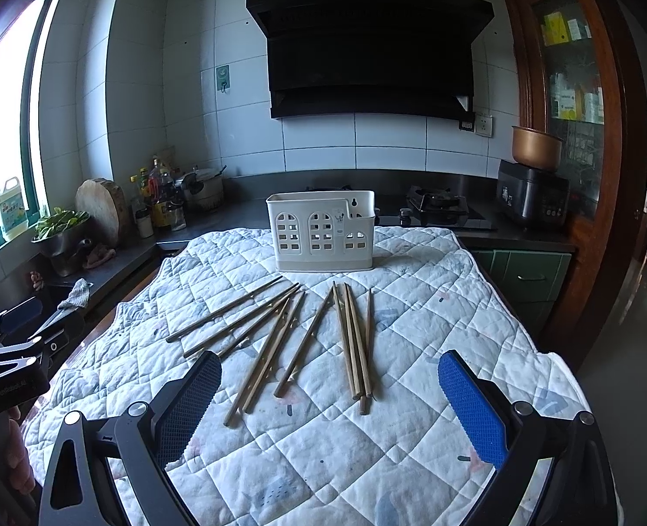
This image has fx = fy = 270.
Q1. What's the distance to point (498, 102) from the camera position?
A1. ~92.6 centimeters

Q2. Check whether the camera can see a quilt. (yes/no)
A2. Yes

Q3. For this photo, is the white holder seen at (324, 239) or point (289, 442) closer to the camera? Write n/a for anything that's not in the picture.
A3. Point (289, 442)

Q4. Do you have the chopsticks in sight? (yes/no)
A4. Yes

